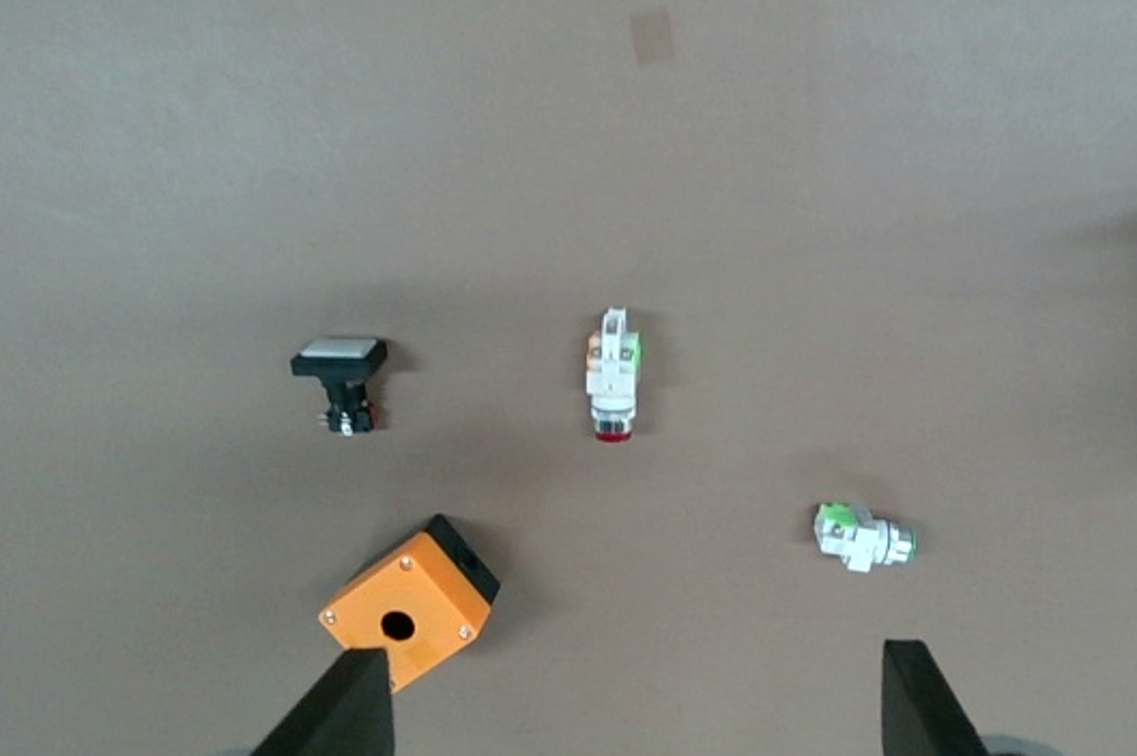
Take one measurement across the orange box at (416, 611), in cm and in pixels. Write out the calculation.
Physical size ≈ 7.6 cm
Endpoints: (376, 560), (451, 654)
Size in pixels = √((451 - 376)² + (654 - 560)²) = 120 px
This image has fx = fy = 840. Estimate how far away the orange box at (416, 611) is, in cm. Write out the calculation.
Depth = focal length × physical size / size in pixels = 840 × 7.6 / 120 = 53.2 cm
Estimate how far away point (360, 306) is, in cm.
54.2
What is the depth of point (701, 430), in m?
0.56
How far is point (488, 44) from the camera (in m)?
0.50
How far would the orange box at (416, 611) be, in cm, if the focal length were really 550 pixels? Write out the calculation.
Depth = focal length × physical size / size in pixels = 550 × 7.6 / 120 = 34.8 cm
